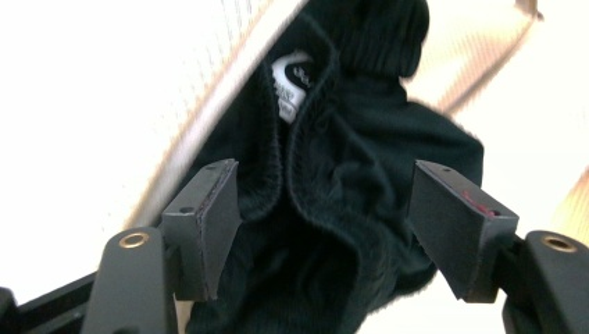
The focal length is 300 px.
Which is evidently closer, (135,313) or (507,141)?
(135,313)

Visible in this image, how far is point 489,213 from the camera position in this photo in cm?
6.7

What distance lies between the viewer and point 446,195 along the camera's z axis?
80mm

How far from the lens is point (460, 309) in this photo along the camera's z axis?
0.17 metres

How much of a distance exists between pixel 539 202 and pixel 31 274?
29.5cm

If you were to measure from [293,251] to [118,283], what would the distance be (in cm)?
9.7

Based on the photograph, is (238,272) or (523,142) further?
(523,142)

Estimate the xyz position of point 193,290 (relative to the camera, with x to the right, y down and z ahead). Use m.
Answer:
(-0.023, 0.028, 0.069)

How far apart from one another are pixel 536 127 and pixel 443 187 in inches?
7.76

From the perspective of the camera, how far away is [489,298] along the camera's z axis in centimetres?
6.9

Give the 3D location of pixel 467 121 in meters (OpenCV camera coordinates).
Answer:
(0.124, -0.033, 0.216)

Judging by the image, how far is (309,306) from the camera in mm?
130

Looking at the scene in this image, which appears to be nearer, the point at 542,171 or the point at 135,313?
the point at 135,313

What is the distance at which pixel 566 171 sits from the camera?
0.21 m

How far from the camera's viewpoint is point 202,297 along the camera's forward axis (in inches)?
2.74

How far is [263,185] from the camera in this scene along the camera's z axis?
0.423ft

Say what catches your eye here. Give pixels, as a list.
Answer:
- garment [334, 183]

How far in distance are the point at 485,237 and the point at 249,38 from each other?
100 mm
